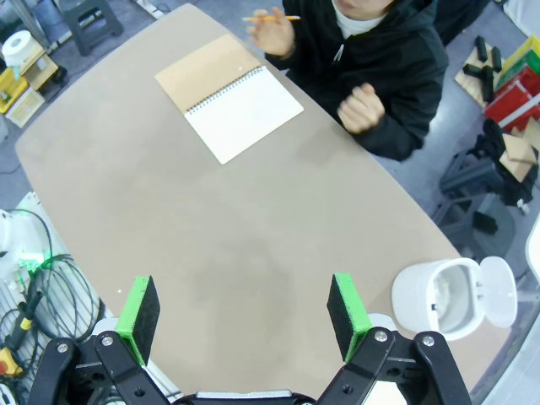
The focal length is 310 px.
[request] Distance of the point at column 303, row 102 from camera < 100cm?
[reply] Yes
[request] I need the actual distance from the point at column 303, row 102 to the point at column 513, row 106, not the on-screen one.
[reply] ~169.1cm
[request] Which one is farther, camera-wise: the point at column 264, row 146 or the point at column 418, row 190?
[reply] The point at column 418, row 190
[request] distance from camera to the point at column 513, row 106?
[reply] ~140.0cm
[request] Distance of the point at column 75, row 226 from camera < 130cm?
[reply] Yes
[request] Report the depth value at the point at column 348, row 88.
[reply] ~67.4cm
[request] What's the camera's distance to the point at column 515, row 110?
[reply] ~139.4cm
